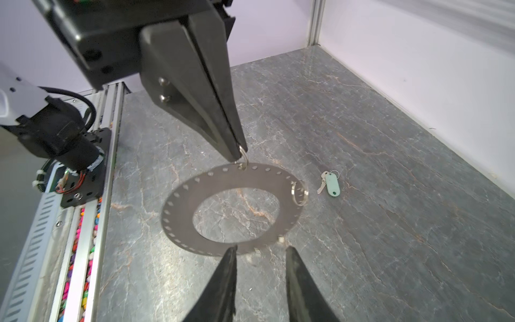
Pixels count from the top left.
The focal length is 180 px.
How far must the fingertips go to be at the green-tagged key? Round it.
30cm

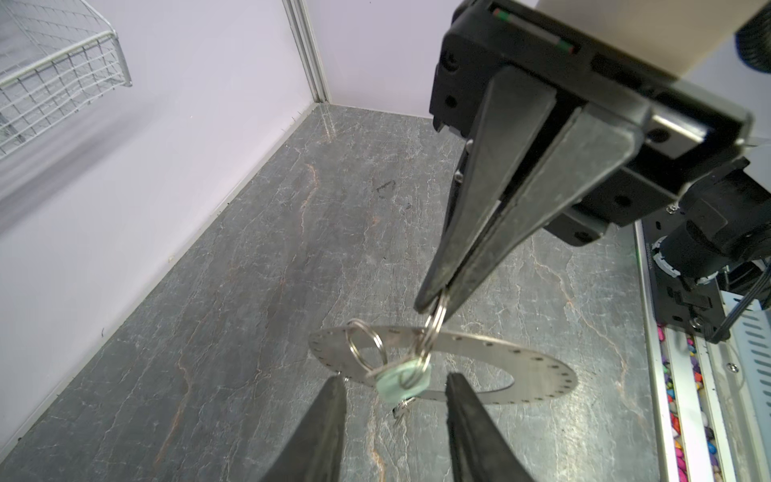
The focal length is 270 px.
How far must the fingertips go to be at the pale green key tag? Round it.
1cm

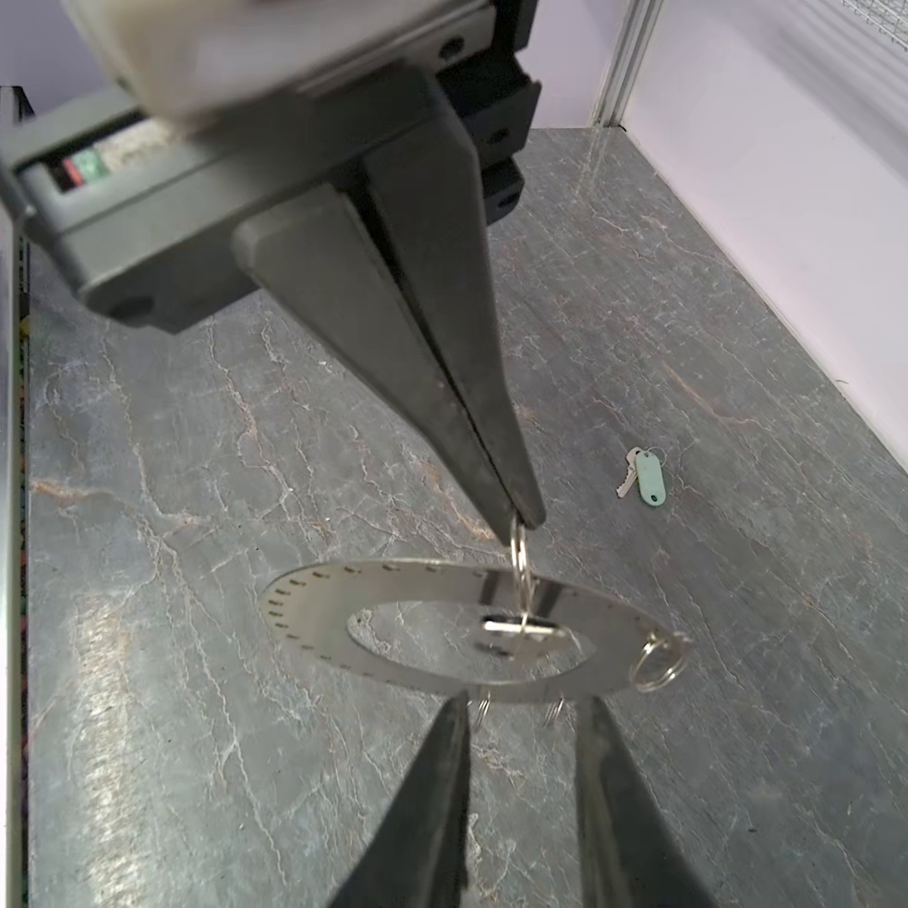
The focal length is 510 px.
How far must the fingertips go to be at the green-tagged key at column 647, row 464? Round it.
37cm

